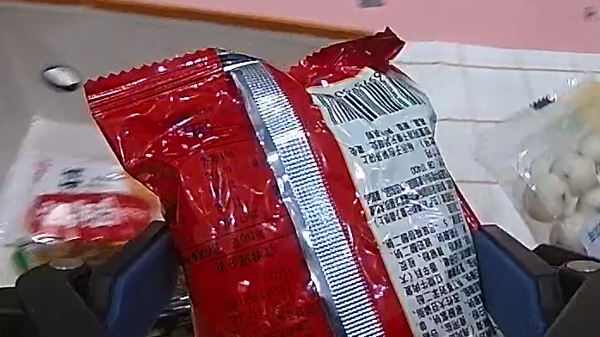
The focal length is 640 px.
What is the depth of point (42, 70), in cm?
34.2
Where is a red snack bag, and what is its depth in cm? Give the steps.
Pixel: (320, 222)
Edge pixels: (187, 282), (451, 180)
Size in the image = √((451 − 187)² + (282 − 180)²) = 283 px
Physical size ≈ 6.3 cm
Depth = focal length × physical size ÷ size in the image = 640 × 6.3 ÷ 283 = 14.2 cm
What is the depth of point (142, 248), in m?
0.122
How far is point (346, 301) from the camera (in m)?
0.129
